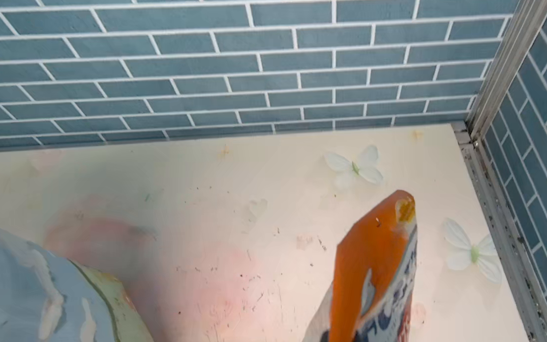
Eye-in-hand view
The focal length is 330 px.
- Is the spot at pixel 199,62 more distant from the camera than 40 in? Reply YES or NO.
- NO
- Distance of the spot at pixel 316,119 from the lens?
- roughly 68 cm
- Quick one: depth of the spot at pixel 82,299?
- roughly 37 cm
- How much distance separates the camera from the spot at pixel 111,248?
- roughly 60 cm
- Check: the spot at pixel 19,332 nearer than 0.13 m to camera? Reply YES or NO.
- NO
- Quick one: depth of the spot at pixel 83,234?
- roughly 63 cm
